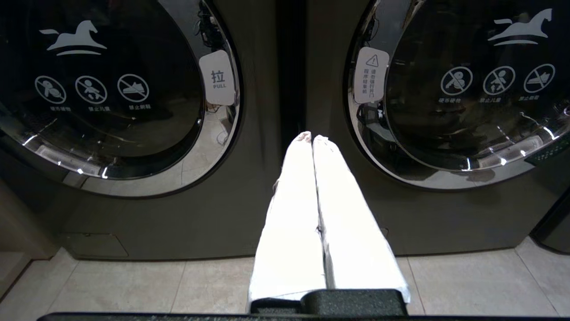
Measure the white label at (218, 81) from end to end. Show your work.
Real size ≈ 9.4 cm
Edges: (212, 53), (223, 105)
Size in pixels = sqrt((223 - 212)^2 + (105 - 53)^2) = 53 px
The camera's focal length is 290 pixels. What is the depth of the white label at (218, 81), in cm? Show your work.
Depth = focal length * real size / size in pixels = 290 * 9.4 / 53 = 51.4 cm
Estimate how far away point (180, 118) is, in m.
0.573
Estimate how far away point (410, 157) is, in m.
0.609
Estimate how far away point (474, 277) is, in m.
0.819
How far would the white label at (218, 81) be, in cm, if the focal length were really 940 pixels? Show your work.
Depth = focal length * real size / size in pixels = 940 * 9.4 / 53 = 166.7 cm
